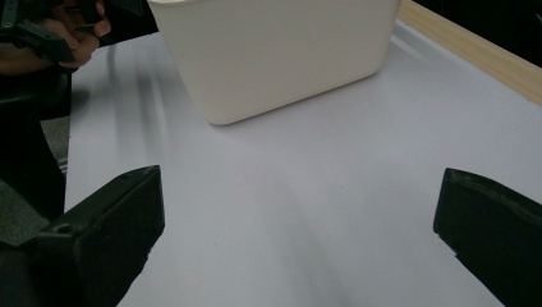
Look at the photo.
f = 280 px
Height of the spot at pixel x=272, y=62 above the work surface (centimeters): 7.3
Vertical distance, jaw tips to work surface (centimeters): 13.8
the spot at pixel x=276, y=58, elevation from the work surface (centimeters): 7.6
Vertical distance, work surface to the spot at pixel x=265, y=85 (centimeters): 4.7
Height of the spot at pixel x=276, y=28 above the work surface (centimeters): 10.7
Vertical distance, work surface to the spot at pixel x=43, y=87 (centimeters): 5.2
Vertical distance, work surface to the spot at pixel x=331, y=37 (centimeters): 8.1
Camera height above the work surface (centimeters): 23.1
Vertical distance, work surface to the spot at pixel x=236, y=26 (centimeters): 11.8
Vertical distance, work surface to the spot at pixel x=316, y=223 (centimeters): 0.0
